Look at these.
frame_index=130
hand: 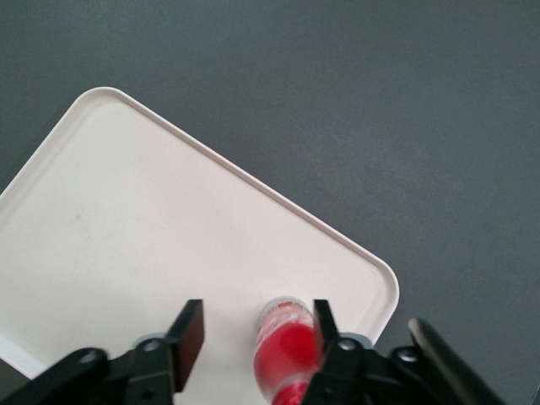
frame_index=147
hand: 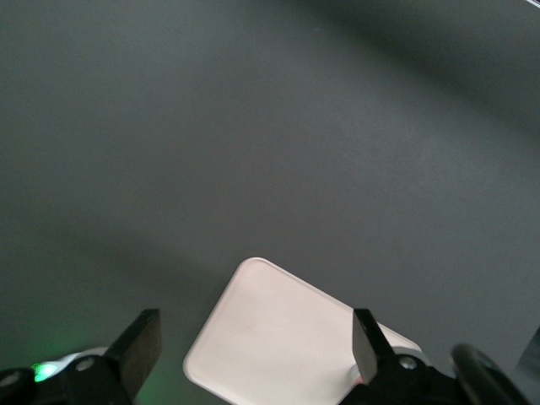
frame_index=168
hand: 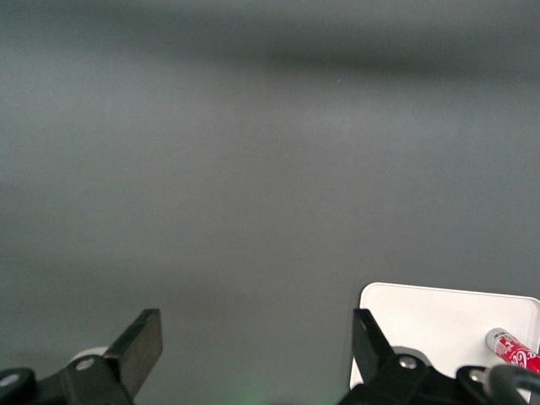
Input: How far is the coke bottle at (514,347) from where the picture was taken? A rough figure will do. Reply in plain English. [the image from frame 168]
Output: As far as I can tell, the coke bottle at (514,347) is 60 cm from the camera.
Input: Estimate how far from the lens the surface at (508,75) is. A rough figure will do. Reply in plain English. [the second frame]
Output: The range from the camera to the surface at (508,75) is 56 cm.
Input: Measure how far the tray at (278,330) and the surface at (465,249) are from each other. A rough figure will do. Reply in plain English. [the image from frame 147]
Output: The segment joining the tray at (278,330) and the surface at (465,249) has a length of 36 cm.
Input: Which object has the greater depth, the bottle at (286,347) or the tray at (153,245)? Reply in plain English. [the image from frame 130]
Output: Out of the bottle at (286,347) and the tray at (153,245), the one further from the camera is the tray.
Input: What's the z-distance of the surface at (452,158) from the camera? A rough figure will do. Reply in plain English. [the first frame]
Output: The surface at (452,158) has a depth from the camera of 33 cm.
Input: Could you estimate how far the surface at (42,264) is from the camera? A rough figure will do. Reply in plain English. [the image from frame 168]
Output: The camera's distance to the surface at (42,264) comes out to 69 cm.
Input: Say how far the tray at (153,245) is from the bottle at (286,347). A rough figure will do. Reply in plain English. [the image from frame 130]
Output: The distance of the tray at (153,245) from the bottle at (286,347) is about 18 cm.
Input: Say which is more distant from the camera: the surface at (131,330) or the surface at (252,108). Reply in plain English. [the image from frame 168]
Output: Between the surface at (131,330) and the surface at (252,108), the object deeper in the scene is the surface at (252,108).
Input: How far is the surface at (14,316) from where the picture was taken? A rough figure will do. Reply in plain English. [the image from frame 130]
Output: Measured from the camera, the surface at (14,316) is 29 cm away.
